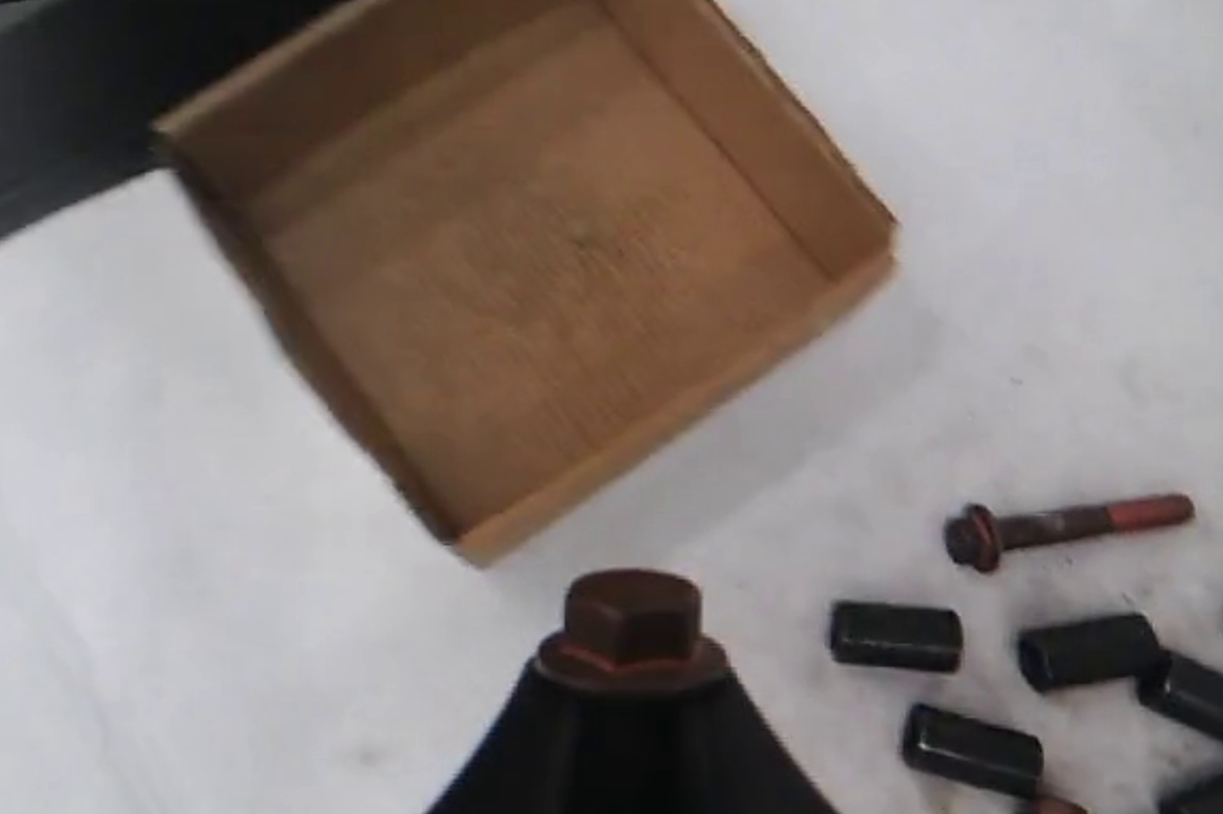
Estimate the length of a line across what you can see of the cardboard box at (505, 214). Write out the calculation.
Physical size ≈ 16.9 cm
Endpoints: (298, 361), (746, 46)
Size in the image = sqrt((746 - 298)^2 + (361 - 46)^2) = 548 px
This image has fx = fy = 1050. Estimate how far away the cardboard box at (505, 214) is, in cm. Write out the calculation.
Distance = focal length * physical size / size in the image = 1050 * 16.9 / 548 = 32.4 cm
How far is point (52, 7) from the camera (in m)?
0.362
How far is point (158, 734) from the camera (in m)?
0.303
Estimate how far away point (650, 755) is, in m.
0.102
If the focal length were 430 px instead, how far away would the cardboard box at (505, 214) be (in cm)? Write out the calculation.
Distance = focal length * physical size / size in the image = 430 * 16.9 / 548 = 13.3 cm
